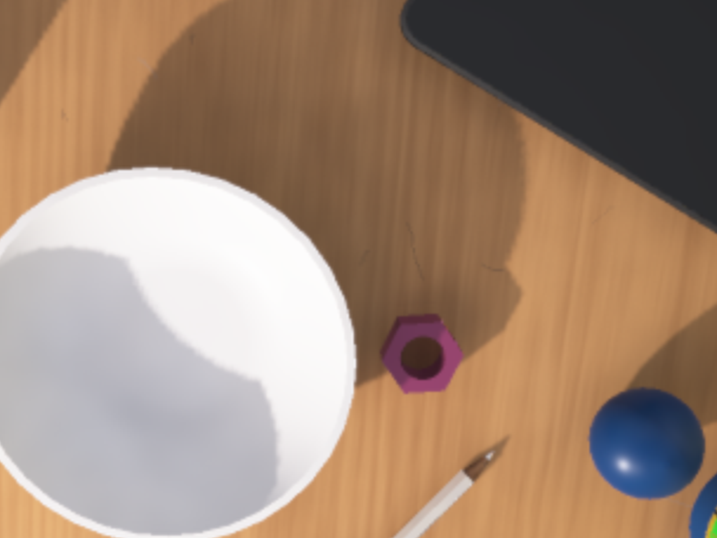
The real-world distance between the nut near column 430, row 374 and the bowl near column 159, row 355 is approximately 100 millimetres.
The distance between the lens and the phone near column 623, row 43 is 303 millimetres.
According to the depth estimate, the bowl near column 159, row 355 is 322 millimetres from the camera.
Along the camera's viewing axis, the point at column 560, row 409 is 335 millimetres out.
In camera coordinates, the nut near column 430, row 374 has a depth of 321 millimetres.
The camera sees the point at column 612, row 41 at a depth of 302 millimetres.
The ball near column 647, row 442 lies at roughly 298 millimetres from the camera.
